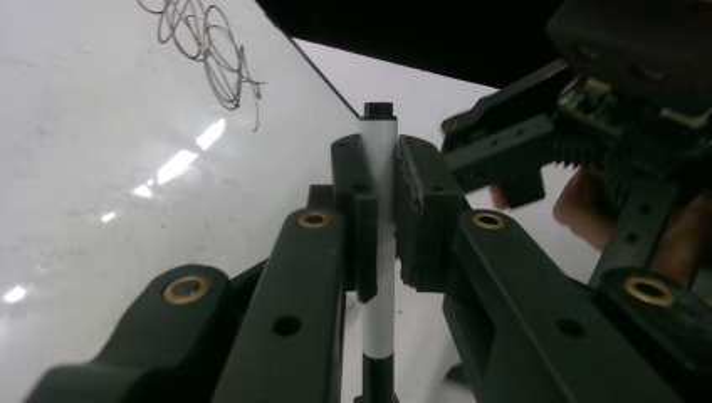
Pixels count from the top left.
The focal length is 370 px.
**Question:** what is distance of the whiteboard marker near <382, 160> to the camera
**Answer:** ~4.2 inches.

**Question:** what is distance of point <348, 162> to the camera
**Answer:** ~3.9 inches.

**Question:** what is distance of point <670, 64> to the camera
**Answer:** ~3.5 inches.

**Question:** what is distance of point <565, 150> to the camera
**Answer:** ~5.3 inches.

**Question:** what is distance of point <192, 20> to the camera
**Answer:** ~8.7 inches.

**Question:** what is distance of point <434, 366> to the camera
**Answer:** ~8.7 inches.

